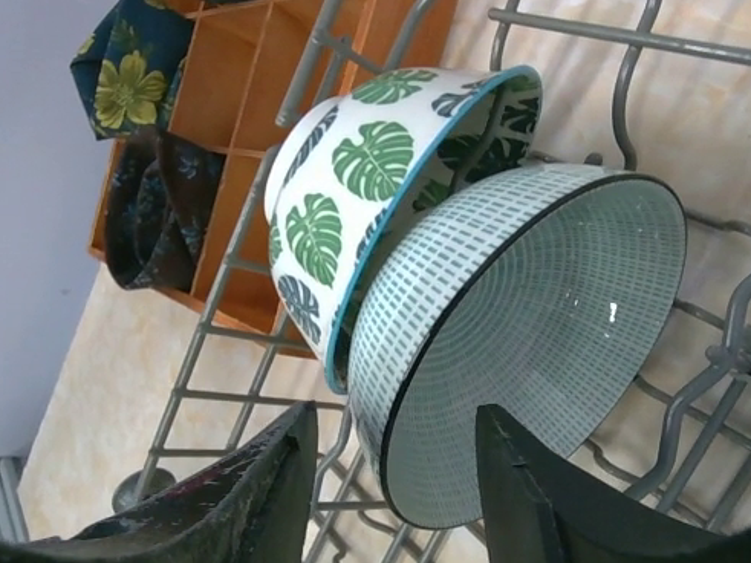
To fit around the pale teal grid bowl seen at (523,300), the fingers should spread 4 in.
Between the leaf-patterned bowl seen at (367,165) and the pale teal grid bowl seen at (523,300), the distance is 3 in.
